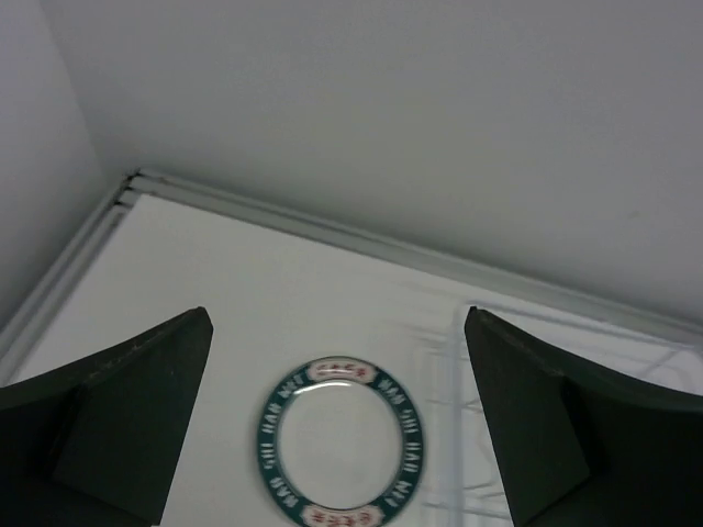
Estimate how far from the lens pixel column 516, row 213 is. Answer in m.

0.581 meters

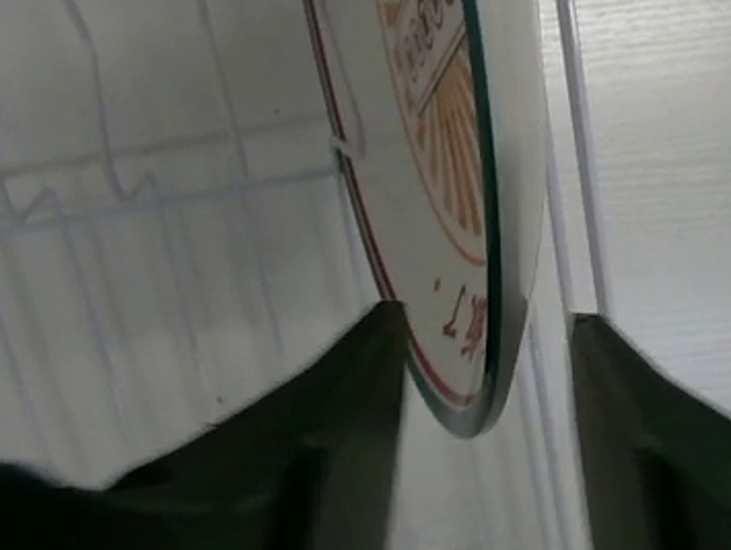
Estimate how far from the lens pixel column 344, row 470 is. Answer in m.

0.092 meters

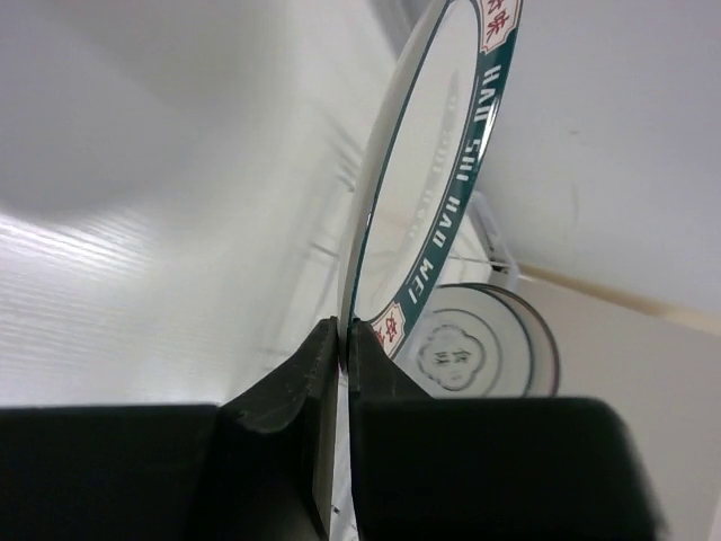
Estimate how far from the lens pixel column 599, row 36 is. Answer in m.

0.365 meters

